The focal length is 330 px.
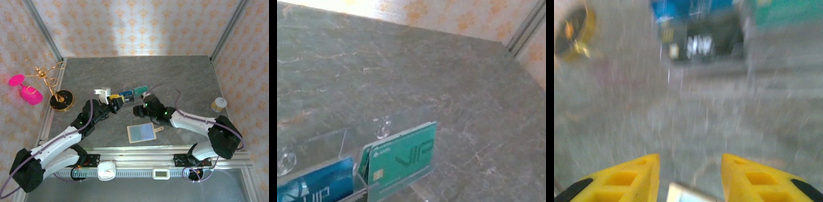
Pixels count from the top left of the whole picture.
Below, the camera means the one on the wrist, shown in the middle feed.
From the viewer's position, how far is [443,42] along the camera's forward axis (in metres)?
0.71

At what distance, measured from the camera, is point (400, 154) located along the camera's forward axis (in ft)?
0.99

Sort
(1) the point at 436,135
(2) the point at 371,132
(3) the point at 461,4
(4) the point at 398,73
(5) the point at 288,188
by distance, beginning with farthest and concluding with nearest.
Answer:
(3) the point at 461,4, (4) the point at 398,73, (1) the point at 436,135, (2) the point at 371,132, (5) the point at 288,188

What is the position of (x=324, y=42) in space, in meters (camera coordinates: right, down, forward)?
(-0.131, -0.089, 0.528)

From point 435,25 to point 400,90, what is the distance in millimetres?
280

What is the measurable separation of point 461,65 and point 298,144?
0.40m

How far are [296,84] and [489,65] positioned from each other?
44.8 cm

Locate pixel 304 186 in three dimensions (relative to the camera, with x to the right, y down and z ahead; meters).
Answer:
(-0.074, 0.060, 0.235)

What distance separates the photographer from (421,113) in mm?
496

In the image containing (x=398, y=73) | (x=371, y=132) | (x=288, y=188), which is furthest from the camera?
(x=398, y=73)

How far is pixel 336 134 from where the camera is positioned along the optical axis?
1.306ft

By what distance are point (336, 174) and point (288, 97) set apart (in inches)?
7.44

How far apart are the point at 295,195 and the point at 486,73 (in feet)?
1.78

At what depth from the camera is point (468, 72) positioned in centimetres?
66.2

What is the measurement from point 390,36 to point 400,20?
74 mm

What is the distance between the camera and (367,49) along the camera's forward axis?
567mm

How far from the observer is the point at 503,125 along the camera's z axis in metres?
0.57

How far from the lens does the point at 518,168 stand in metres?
0.49

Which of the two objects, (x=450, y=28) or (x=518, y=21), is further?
(x=518, y=21)

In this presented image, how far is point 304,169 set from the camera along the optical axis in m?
0.34

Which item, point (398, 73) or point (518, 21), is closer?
point (398, 73)

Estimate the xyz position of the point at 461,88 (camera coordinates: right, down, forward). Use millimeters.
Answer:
(95, -22, 601)

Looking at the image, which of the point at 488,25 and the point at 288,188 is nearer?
the point at 288,188
